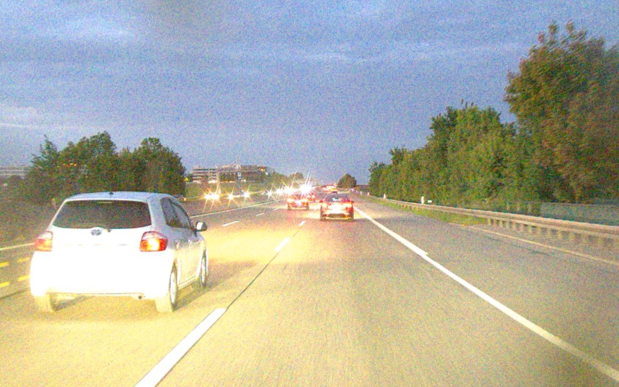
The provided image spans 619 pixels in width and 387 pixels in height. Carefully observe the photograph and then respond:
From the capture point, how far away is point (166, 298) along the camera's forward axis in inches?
427

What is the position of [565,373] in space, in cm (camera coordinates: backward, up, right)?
(-723, -147, 219)

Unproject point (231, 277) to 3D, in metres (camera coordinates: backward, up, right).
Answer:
(-15.79, -1.46, -1.42)

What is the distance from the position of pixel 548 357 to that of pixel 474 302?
4.27 m

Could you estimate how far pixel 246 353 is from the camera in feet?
26.9

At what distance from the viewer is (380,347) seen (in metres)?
8.62

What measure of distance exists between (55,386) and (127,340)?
2170 mm

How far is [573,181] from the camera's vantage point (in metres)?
37.8

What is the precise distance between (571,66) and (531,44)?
11.0 ft

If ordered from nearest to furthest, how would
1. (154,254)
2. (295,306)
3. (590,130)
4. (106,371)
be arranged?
(106,371)
(154,254)
(295,306)
(590,130)

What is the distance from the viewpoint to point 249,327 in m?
9.84

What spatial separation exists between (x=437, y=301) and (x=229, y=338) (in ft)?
13.4

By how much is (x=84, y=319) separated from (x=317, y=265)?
27.2 ft

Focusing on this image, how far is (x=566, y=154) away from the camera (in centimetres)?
3715

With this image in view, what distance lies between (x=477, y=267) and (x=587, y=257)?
386 cm

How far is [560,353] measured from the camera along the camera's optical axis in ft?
26.5

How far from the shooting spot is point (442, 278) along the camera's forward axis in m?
15.6

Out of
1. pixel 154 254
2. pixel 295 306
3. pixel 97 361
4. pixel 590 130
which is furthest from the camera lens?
pixel 590 130

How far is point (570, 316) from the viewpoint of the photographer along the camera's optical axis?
10.7 meters

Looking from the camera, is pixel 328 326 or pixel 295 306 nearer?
pixel 328 326

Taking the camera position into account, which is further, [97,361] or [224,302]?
[224,302]

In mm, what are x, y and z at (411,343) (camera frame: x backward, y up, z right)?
(-8776, -1471, 1050)

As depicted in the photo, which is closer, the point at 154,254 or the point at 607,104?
the point at 154,254
